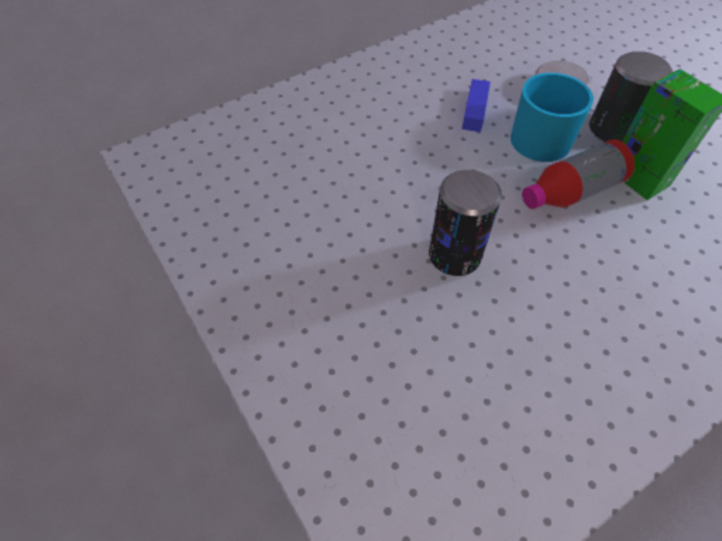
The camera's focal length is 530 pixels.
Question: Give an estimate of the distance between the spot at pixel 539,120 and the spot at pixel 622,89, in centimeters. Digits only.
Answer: 12.1

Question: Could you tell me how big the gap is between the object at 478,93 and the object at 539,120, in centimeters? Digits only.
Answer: 4.3

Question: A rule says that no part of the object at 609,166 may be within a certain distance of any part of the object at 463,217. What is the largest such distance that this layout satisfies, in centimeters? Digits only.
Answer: 8.7

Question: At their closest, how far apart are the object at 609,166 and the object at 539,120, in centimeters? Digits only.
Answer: 2.7

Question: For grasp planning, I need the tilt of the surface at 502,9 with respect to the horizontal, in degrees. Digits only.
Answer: 0

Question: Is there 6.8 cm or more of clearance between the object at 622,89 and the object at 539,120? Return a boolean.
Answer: False

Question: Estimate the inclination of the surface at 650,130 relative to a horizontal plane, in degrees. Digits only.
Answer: 90

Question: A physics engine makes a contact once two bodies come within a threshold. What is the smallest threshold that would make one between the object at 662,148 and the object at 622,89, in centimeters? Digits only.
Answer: 2.1

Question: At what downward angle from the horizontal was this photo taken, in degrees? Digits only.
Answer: 56

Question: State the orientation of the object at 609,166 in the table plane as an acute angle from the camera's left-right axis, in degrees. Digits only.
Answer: 28

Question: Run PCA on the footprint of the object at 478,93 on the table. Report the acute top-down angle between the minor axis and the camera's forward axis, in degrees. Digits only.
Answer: 76

